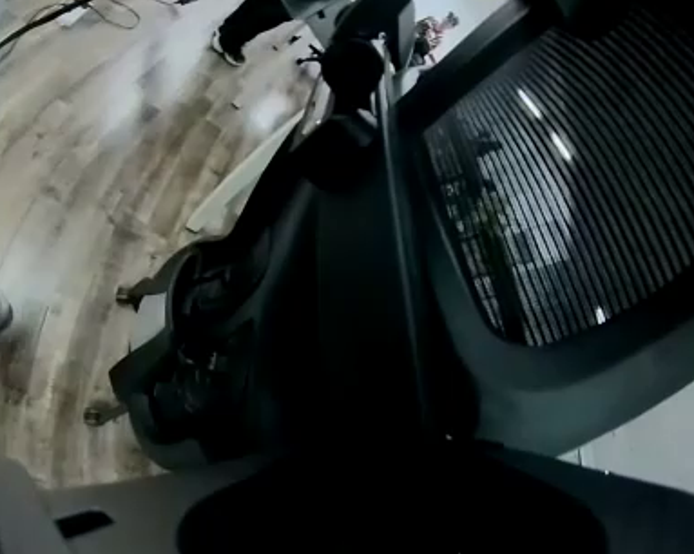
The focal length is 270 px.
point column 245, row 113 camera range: 1.6 metres.
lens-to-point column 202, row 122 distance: 1.3 metres.
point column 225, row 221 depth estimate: 1.3 metres.
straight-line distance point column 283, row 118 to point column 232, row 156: 0.7 metres.
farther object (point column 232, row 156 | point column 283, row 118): Point column 283, row 118.
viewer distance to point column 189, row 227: 1.1 metres.
